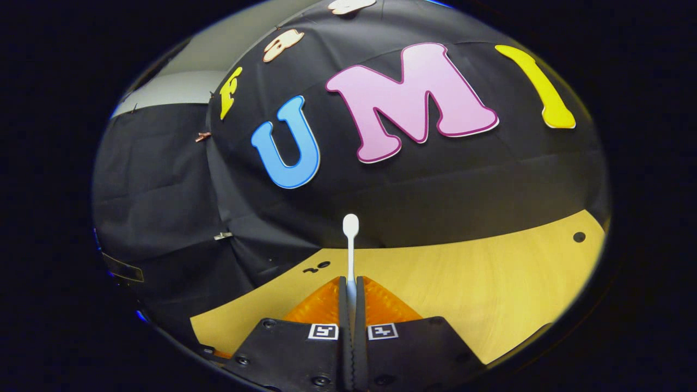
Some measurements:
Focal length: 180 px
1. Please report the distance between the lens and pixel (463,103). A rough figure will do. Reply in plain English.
It's 25 centimetres away.
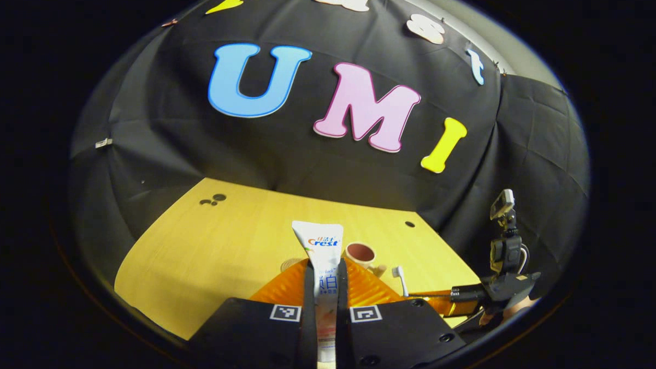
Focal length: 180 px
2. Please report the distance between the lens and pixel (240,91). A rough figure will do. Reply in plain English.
It's 44 centimetres away.
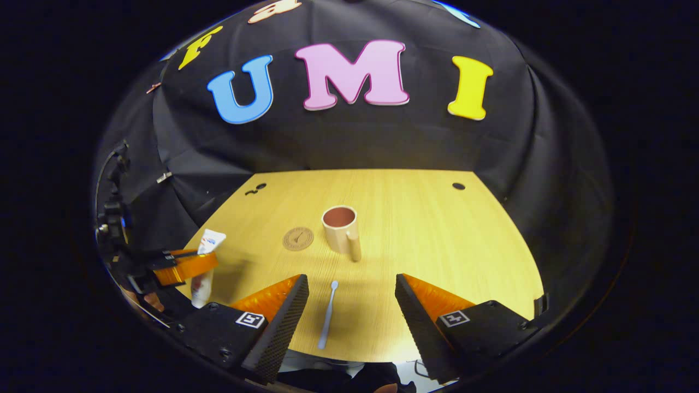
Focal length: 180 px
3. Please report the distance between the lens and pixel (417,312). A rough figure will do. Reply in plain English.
It's 8 centimetres away.
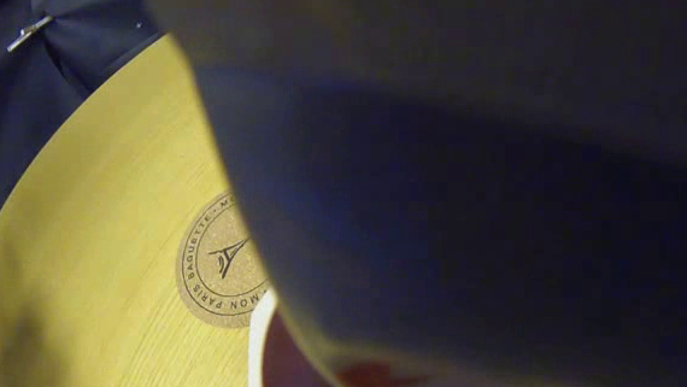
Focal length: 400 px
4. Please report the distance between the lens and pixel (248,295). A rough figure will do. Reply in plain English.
It's 19 centimetres away.
